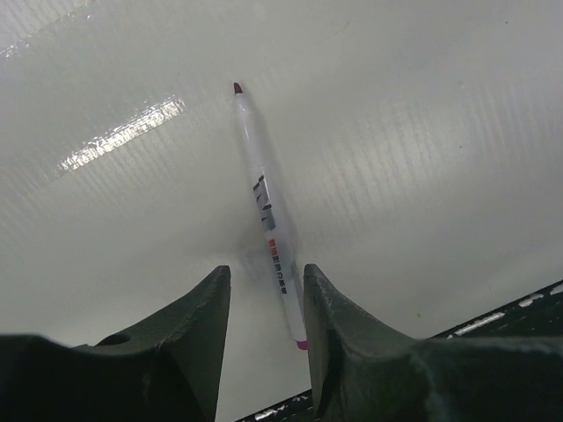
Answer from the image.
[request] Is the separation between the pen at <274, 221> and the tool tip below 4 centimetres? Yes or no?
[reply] yes
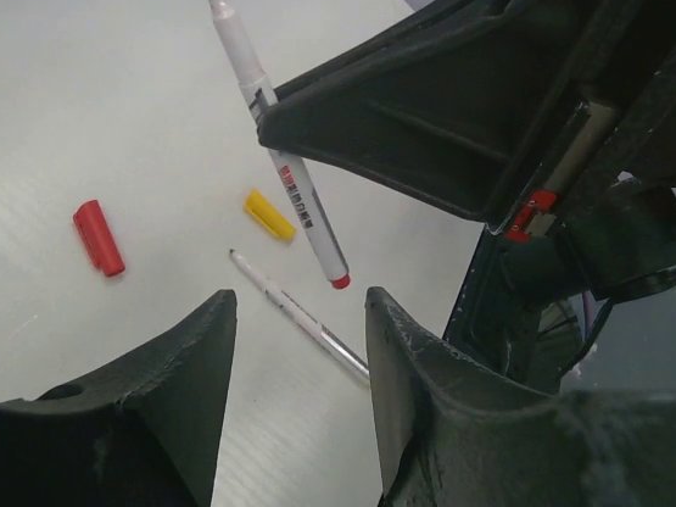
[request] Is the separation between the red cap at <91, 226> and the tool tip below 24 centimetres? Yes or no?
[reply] yes
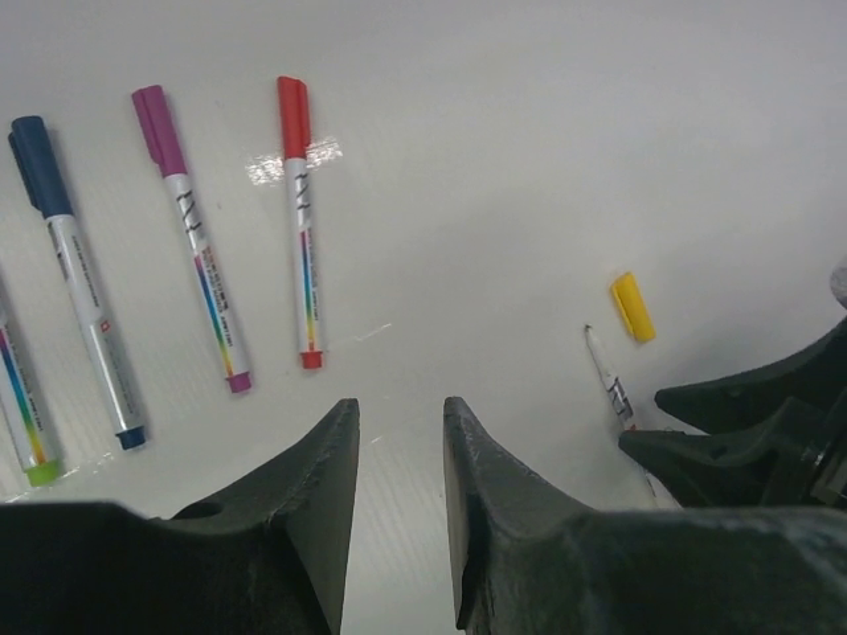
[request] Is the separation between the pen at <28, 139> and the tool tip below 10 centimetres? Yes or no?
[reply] no
